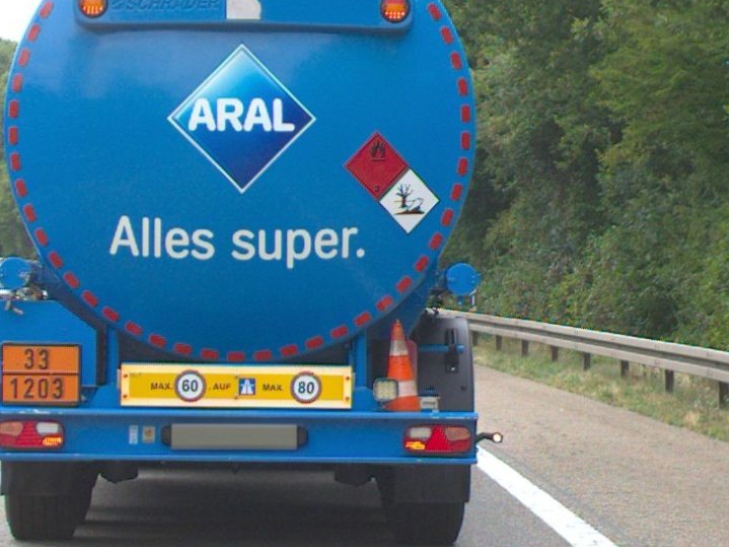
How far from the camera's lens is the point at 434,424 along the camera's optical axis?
1661 cm

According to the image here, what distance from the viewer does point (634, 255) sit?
68.7 metres

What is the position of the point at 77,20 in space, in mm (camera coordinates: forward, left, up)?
(16766, 1383, 1208)

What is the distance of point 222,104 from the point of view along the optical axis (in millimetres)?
16530

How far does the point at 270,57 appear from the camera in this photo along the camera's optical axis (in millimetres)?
16550

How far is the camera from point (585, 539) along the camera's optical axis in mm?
20374

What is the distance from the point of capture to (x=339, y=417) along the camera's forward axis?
1639 cm

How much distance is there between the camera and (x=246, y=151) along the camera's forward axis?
16545mm

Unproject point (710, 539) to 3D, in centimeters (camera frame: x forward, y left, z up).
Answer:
(2073, -206, -157)

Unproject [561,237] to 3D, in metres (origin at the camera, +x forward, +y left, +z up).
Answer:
(75.22, -4.25, 0.77)

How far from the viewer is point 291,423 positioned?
1647cm

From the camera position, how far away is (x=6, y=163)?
1680cm
